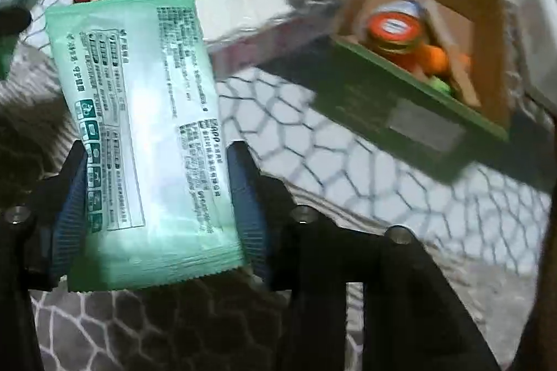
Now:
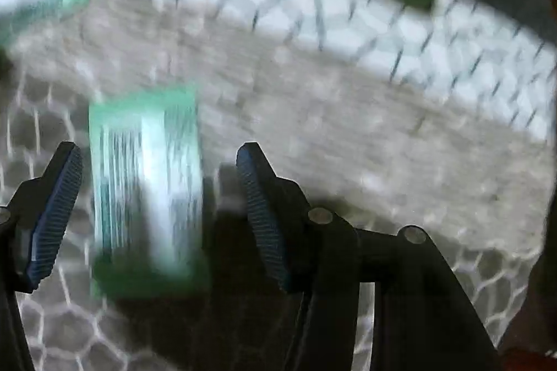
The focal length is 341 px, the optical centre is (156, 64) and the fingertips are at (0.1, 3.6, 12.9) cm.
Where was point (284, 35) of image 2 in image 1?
[345, 205]
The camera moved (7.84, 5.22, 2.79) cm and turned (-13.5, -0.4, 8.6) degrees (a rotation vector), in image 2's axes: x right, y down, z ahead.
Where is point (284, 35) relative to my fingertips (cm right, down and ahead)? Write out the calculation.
Same point in image 1: (345, 205)
Lens distortion: too large to triangulate
Depth ~ 21.3 cm
Right of the camera ~ 8.4 cm
Down from the camera ~ -1.9 cm
Offset = (right, down, depth) - fingertips = (8.4, -1.9, 21.3) - (0.1, 3.6, 12.9) = (8.3, -5.5, 8.4) cm
If I closed now, would that point be between the fingertips? no
